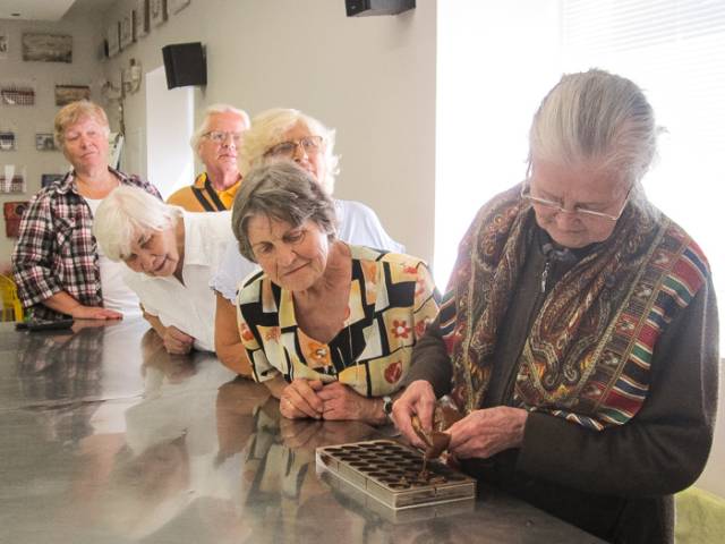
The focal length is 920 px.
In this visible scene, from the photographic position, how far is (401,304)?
2.05m

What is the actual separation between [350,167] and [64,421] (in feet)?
8.28

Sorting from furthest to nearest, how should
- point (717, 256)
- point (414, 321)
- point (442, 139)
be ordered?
point (442, 139)
point (717, 256)
point (414, 321)

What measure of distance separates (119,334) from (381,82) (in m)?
1.62

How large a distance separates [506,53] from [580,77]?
2.37 metres

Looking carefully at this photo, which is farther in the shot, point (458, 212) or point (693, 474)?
point (458, 212)

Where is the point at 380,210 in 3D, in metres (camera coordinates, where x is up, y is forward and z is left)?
(0.28, 4.15, -0.08)

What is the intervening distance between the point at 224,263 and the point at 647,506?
1407 millimetres

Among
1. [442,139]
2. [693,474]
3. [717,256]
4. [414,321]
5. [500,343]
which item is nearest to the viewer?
[693,474]

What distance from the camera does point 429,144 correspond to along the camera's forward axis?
3.74 metres

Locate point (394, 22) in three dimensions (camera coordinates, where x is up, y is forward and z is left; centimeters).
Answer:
(107, 396, -14)

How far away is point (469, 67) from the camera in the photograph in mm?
3689

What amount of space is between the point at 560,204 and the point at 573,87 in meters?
0.18

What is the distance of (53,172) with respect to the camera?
961cm

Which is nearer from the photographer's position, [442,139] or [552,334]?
[552,334]

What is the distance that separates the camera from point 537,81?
3760mm

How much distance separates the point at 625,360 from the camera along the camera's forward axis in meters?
1.43

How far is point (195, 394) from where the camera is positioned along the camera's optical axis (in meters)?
2.34

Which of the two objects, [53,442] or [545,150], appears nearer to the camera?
[545,150]

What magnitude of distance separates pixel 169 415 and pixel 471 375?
2.62 ft

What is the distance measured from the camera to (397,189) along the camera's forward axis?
4020mm

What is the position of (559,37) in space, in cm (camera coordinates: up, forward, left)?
(94, 372, -79)

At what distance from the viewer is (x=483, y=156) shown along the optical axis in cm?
376
